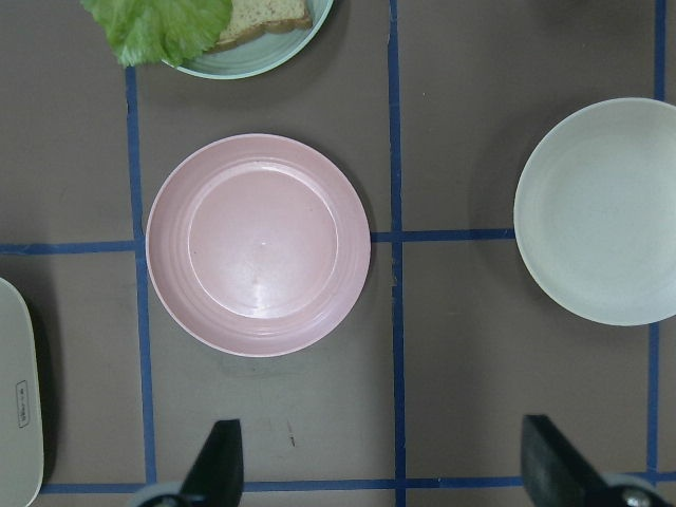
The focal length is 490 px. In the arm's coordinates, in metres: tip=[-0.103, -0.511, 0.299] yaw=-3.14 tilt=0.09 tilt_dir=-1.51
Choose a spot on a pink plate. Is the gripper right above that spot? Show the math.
Pink plate: pixel (259, 243)
Where the gripper would land: (358, 308)
Gap right in the picture ≈ -0.093 m
Gap up in the picture ≈ 0.063 m
Picture right, in the arm's axes = (cos(yaw), sin(yaw)) = (cos(-3.14), sin(-3.14)) = (-1.000, -0.002)
Picture up, in the arm's axes = (-sin(yaw), cos(yaw)) = (0.002, -1.000)
Move = gap right · picture right + gap up · picture up = -0.093 · (-1.000, -0.002) + 0.063 · (0.002, -1.000) = (0.093, -0.063) m
New position = tip + move = (-0.103, -0.511) + (0.093, -0.063) = (-0.010, -0.574) m
Distance to move = √(0.093² + (-0.063)²) = 0.112 m
Lined up (within 0.02 m)? 0.112 ≥ 0.02, so no
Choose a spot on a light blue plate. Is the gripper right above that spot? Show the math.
Light blue plate: pixel (257, 57)
Where the gripper would land: (358, 308)
Gap right in the picture ≈ -0.089 m
Gap up in the picture ≈ 0.232 m
Picture right, in the arm's axes = (cos(yaw), sin(yaw)) = (cos(-3.14), sin(-3.14)) = (-1.000, -0.002)
Picture up, in the arm's axes = (-sin(yaw), cos(yaw)) = (0.002, -1.000)
Move = gap right · picture right + gap up · picture up = -0.089 · (-1.000, -0.002) + 0.232 · (0.002, -1.000) = (0.089, -0.232) m
New position = tip + move = (-0.103, -0.511) + (0.089, -0.232) = (-0.014, -0.743) m
Distance to move = √(0.089² + (-0.232)²) = 0.248 m
Lined up (within 0.02 m)? 0.248 ≥ 0.02, so no
